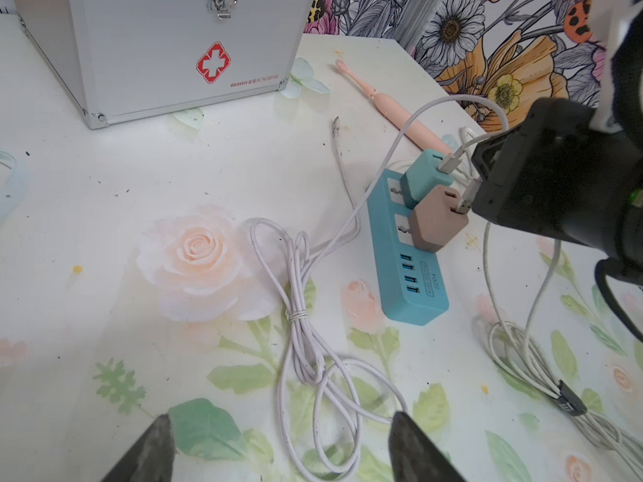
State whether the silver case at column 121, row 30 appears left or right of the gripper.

left

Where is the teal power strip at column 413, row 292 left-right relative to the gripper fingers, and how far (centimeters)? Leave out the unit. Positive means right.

+11.3

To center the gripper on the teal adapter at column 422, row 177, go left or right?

right

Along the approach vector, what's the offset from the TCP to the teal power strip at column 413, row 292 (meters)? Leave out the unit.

0.180

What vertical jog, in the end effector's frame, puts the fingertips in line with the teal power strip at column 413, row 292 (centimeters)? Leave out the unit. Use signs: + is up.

-7.4

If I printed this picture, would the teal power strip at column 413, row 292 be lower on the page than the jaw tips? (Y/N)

N

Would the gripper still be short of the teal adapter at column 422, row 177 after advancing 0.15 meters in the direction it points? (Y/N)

Y

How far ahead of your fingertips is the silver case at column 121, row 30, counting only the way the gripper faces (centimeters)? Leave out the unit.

23.8

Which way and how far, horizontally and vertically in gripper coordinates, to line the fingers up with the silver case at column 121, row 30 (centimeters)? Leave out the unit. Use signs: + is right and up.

[-12.9, +11.8]

